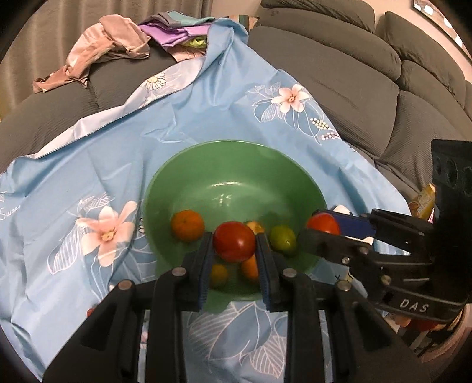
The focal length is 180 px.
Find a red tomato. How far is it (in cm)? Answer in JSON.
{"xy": [233, 239], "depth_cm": 10.8}
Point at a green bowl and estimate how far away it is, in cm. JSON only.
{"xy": [241, 181], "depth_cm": 28.2}
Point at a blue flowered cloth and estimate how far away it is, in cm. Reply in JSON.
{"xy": [102, 244], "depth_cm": 17.8}
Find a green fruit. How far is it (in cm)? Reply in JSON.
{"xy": [282, 238], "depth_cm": 21.4}
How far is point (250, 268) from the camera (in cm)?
18.2
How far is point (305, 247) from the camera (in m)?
0.12
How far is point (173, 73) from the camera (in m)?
0.39
